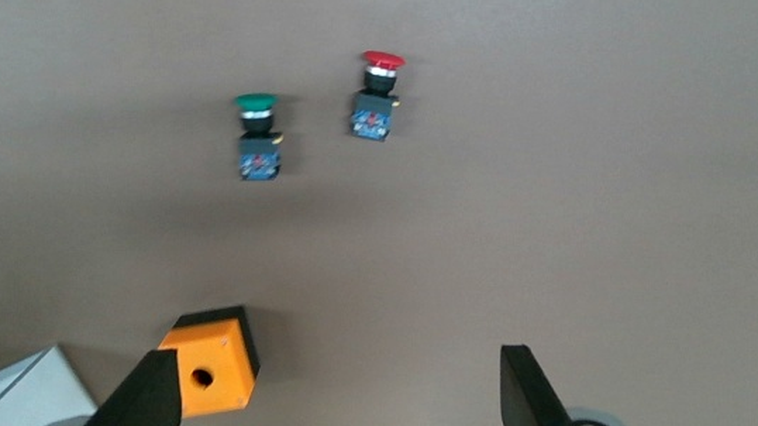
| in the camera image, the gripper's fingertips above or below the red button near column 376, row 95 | below |
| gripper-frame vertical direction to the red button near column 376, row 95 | up |
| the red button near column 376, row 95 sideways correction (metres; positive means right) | 0.014 |
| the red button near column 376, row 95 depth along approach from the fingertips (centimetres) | 35.7 |
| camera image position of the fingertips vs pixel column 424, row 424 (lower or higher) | higher |
